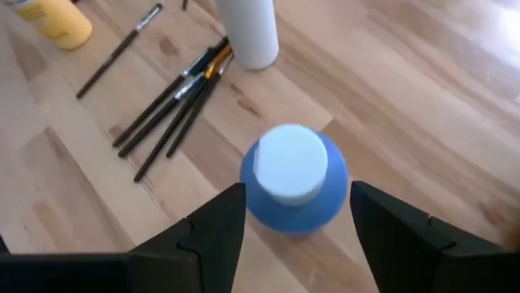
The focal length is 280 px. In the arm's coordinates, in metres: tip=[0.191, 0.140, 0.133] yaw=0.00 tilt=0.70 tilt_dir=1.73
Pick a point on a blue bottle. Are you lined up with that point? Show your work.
Blue bottle: at (292, 182)
Going straight down, the gripper lands at: (303, 190)
Error right in the picture ≈ -0.003 m
Error up in the picture ≈ 0.001 m
Picture right, in the arm's axes = (cos(yaw), sin(yaw)) = (cos(0.00), sin(0.00)) = (1.000, 0.000)
Picture up, in the arm's axes = (-sin(yaw), cos(yaw)) = (0.000, 1.000)
Move = error right × picture right + error up × picture up = -0.003 × (1.000, 0.000) + 0.001 × (0.000, 1.000) = (-0.003, 0.001) m
New position = tip + move = (0.191, 0.140) + (-0.003, 0.001) = (0.188, 0.141) m
Length of the move = √((-0.003)² + 0.001²) = 0.003 m
Lined up (within 0.02 m)? 0.003 < 0.02, so yes
